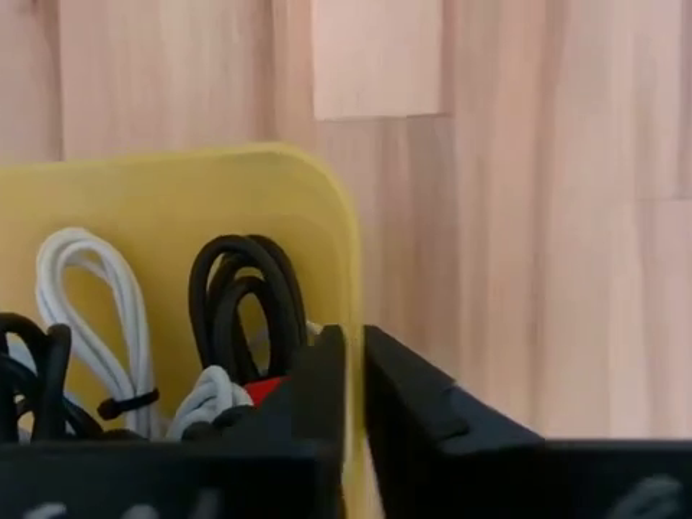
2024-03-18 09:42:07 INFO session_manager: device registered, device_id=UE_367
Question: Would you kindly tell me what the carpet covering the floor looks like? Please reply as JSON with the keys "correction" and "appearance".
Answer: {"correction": "The floor is not carpeted; it has a wood-look surface.", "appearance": "pale brown planks with visible grain"}

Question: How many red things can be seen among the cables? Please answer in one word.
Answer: One

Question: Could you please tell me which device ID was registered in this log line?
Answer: The registered device ID is UE_367.

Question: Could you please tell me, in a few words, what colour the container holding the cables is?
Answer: Yellow

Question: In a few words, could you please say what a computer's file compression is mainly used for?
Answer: Making files smaller

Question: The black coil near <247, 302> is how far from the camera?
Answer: 145 millimeters

